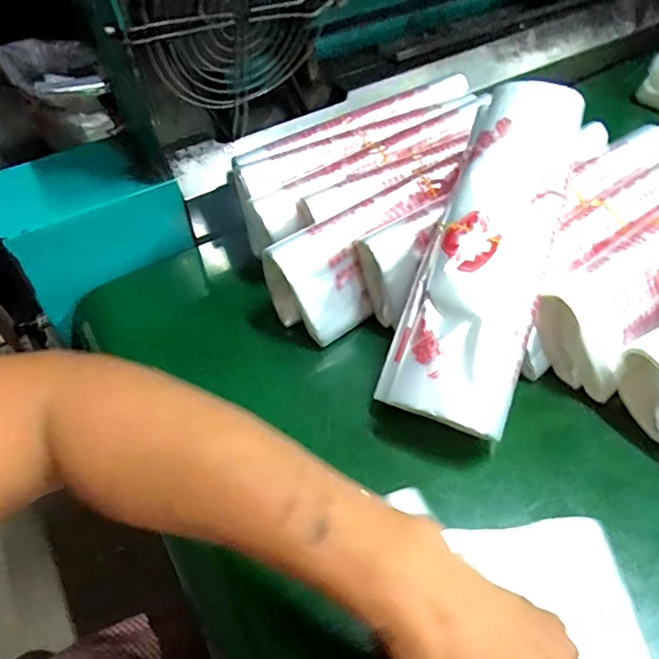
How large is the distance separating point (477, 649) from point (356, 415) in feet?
0.748

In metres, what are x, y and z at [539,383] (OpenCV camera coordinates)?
(0.175, 0.045, 0.434)

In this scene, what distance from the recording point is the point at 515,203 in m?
0.414

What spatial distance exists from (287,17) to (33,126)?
1781 mm

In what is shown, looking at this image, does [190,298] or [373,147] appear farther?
[190,298]

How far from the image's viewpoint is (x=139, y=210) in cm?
51.5

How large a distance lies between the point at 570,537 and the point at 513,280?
0.601 ft

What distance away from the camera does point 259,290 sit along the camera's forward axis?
51.4cm

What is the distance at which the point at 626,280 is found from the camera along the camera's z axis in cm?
41.8

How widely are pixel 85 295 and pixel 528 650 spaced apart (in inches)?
19.50

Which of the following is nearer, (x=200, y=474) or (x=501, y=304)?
(x=200, y=474)

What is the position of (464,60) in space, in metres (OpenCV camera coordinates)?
(0.172, -0.341, 0.660)

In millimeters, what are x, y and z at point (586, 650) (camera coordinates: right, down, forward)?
(140, 176, 285)

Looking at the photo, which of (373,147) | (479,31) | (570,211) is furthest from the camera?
(479,31)

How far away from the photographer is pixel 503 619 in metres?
0.215

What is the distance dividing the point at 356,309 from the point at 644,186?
289 millimetres

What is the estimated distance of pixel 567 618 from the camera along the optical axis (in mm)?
294

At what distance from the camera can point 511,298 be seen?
395 millimetres

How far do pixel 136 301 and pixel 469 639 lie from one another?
1.566ft

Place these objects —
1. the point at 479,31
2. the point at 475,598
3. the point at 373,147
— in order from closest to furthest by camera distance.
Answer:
the point at 475,598
the point at 373,147
the point at 479,31

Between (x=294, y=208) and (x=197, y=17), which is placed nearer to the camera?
(x=197, y=17)

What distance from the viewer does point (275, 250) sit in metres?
0.445

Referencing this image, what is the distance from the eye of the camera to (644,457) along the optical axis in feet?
1.278
